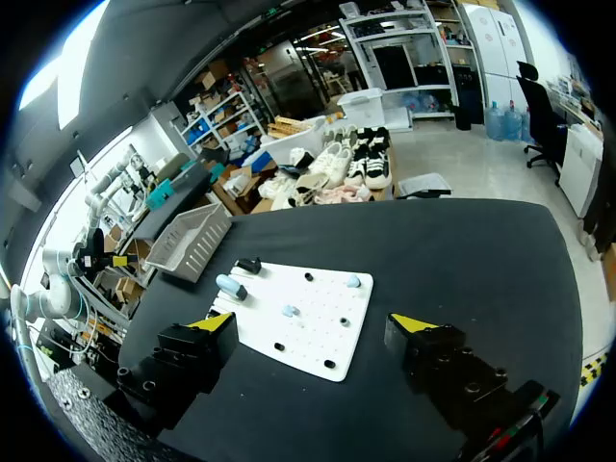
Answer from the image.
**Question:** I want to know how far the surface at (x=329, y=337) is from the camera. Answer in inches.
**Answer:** 9.7 inches

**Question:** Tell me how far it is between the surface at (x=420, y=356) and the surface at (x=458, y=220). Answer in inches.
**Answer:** 12.3 inches

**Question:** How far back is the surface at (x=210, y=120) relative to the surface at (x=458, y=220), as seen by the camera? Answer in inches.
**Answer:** 113.6 inches

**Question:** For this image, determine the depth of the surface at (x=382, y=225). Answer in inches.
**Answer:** 13.7 inches

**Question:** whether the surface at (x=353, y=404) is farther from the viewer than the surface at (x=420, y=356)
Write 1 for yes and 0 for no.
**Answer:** 1

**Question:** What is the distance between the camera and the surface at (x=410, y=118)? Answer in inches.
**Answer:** 45.1 inches

